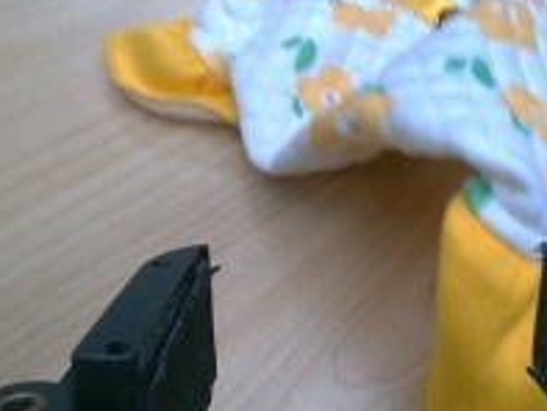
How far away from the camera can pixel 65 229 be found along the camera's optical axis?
199 millimetres

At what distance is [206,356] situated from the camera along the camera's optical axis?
0.337 feet

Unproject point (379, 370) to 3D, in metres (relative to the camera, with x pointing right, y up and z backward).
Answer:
(0.030, -0.046, -0.165)

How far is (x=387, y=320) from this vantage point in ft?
0.57

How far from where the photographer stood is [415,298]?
17.9 cm

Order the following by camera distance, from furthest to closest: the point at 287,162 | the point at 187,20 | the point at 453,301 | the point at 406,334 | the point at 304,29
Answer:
the point at 187,20
the point at 304,29
the point at 287,162
the point at 406,334
the point at 453,301

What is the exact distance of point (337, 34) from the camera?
0.743ft

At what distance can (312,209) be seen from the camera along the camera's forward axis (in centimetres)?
20.2

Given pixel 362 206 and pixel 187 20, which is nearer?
pixel 362 206

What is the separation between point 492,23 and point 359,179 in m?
0.07

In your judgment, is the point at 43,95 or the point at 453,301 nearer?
the point at 453,301

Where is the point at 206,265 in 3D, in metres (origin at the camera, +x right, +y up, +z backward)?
(-0.011, -0.010, -0.104)

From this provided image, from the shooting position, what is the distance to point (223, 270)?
0.19 m

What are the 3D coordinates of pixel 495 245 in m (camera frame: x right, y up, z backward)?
(0.057, -0.010, -0.151)

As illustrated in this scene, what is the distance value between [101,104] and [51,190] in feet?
0.14

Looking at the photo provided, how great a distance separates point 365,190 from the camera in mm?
208

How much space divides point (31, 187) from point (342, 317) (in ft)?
0.38

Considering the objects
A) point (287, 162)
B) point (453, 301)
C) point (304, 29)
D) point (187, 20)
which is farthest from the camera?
point (187, 20)

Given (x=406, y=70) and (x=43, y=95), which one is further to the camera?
(x=43, y=95)

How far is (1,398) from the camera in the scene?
6.9cm

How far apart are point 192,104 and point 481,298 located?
12.6 cm

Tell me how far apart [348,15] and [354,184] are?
0.233 feet

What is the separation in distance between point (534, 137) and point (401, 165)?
0.06 metres
